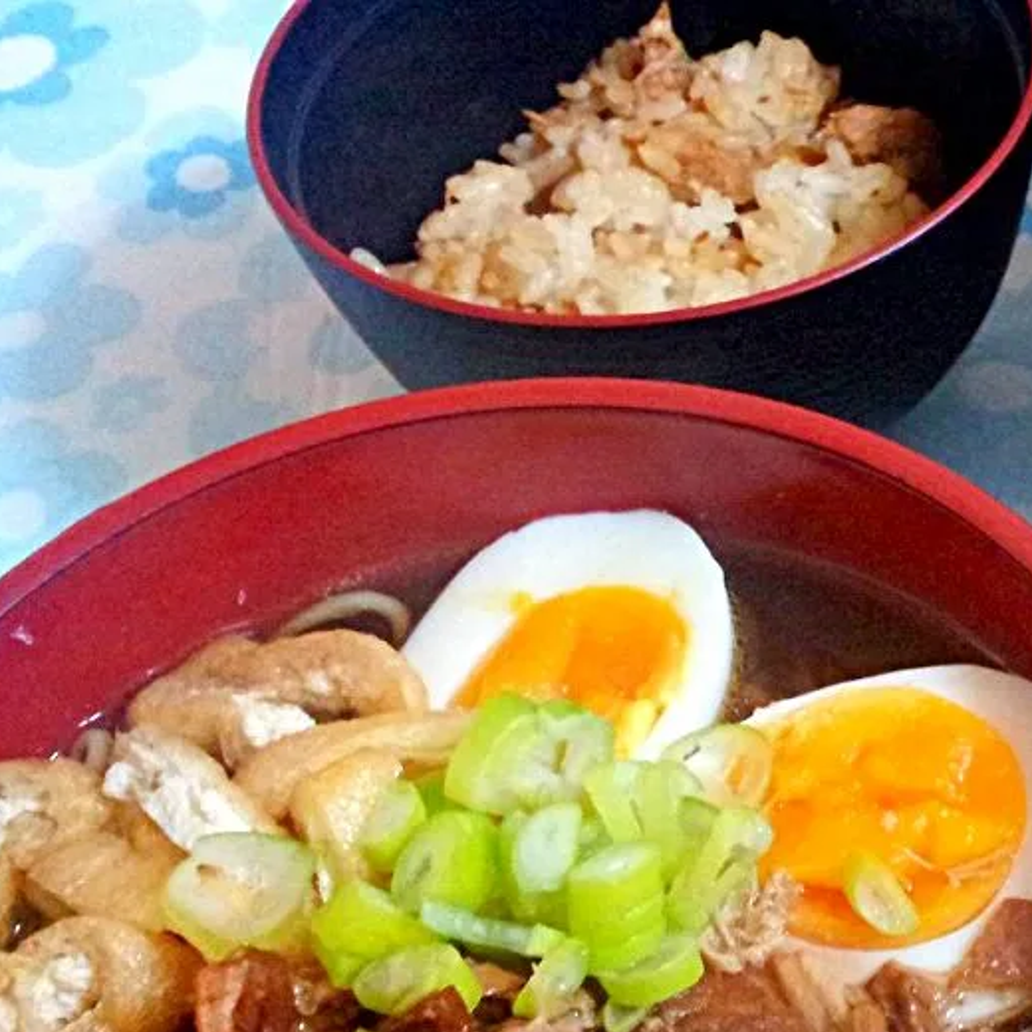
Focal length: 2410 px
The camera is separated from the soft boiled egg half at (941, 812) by 11.8 inches.
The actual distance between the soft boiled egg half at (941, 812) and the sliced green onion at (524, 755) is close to 2.1 inches.
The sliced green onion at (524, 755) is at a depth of 11.6 inches.
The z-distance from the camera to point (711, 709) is 12.6 inches.
